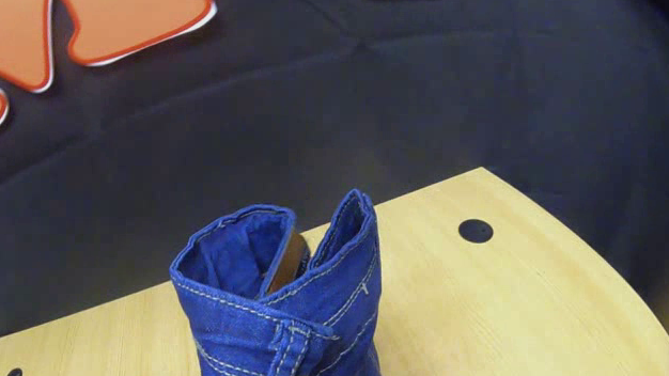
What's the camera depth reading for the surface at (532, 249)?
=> 42.0 centimetres.
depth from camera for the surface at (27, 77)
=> 22.4 centimetres.
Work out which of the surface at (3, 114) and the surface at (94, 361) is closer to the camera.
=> The surface at (3, 114).
